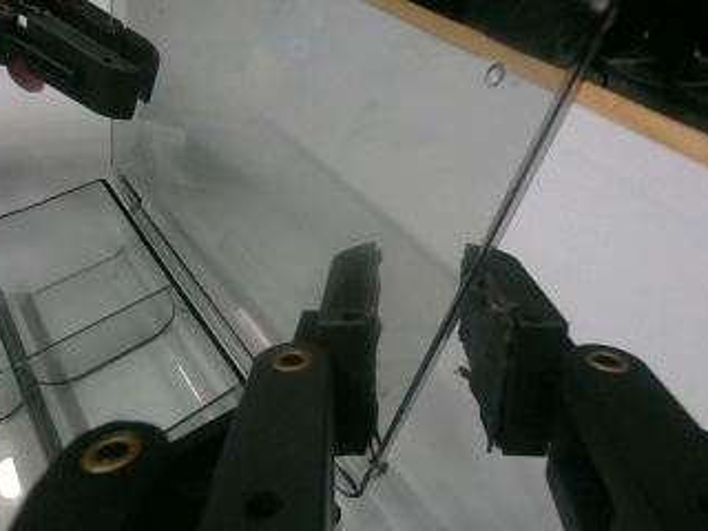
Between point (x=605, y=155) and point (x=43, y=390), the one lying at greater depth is point (x=605, y=155).
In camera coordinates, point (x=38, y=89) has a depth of 0.207 m.
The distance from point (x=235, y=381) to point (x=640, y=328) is 0.185 m.
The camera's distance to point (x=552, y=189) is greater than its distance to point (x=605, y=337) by 0.072 m.
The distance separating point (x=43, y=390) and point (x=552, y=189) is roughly 0.279 m.
